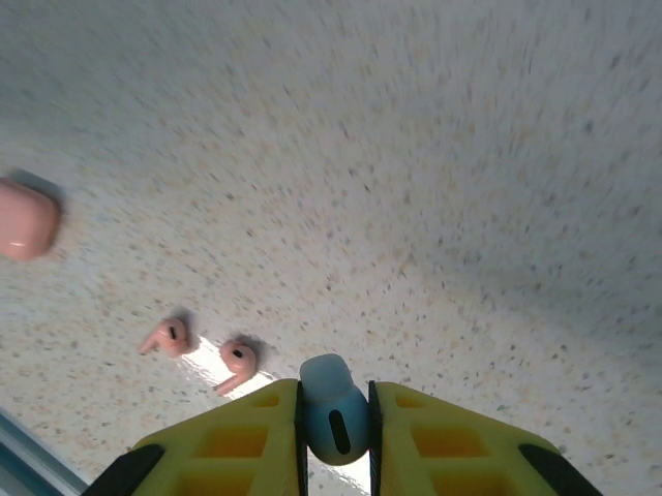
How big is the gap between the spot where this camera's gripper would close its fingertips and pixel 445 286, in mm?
114

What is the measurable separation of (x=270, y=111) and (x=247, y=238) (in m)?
0.072

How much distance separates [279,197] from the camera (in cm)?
21.9

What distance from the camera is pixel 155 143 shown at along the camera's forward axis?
24.3 centimetres

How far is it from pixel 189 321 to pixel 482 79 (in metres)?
0.200

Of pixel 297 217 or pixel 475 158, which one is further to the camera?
pixel 297 217

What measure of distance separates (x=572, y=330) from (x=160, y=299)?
213mm

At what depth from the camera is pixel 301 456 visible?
76mm

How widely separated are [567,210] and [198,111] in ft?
0.667

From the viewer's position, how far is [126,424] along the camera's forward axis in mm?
235

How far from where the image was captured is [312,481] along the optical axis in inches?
7.99

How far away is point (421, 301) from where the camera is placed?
195 mm

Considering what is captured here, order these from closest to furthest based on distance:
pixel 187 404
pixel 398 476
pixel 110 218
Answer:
pixel 398 476 < pixel 187 404 < pixel 110 218

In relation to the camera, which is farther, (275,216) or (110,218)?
(110,218)

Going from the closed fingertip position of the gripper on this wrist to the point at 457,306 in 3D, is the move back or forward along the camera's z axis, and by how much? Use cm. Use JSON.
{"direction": "forward", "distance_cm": 9.8}

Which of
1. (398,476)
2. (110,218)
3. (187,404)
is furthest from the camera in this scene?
(110,218)

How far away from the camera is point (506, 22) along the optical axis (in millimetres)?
194

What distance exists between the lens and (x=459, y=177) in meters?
0.195

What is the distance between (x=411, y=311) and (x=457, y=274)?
1.12 inches

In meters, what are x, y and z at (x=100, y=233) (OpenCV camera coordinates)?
(-0.144, -0.012, 0.249)

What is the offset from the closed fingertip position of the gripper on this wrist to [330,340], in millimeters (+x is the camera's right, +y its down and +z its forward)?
(-2, 10, 113)

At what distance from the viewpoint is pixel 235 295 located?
0.727 ft

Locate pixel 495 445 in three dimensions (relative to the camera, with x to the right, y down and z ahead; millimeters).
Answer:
(25, 30, 61)

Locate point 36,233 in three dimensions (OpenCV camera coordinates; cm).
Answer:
(-18.0, -1.2, 24.4)

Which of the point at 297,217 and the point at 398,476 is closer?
the point at 398,476

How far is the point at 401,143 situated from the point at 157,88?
0.508 ft

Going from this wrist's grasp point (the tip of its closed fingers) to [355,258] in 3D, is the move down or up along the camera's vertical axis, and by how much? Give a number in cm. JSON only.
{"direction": "up", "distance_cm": 3.1}
